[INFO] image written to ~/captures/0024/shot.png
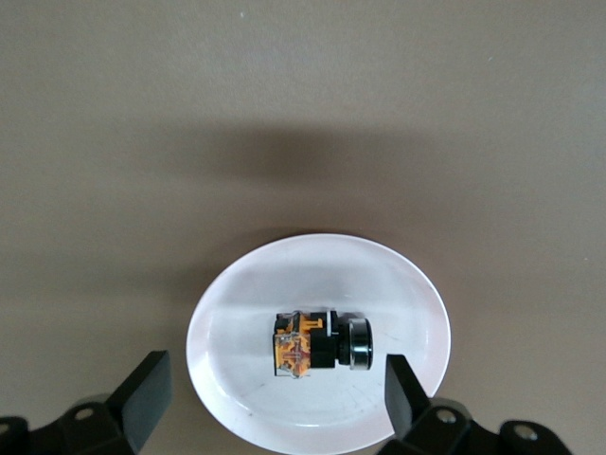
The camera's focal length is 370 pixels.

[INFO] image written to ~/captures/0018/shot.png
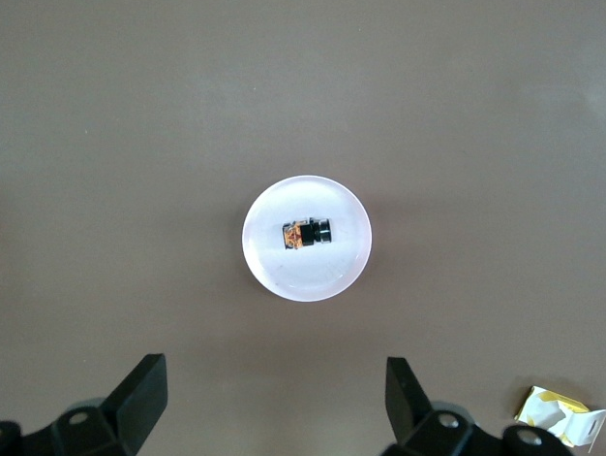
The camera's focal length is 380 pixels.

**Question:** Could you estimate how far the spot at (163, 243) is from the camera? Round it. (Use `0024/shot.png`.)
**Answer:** 24 cm

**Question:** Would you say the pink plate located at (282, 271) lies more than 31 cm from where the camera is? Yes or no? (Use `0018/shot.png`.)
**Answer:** Yes

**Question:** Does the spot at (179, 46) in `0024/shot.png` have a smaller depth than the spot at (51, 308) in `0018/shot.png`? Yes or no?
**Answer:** Yes

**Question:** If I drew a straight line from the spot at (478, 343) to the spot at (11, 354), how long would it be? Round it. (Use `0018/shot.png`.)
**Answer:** 73 cm

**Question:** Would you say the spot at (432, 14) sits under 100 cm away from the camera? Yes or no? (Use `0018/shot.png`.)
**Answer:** Yes

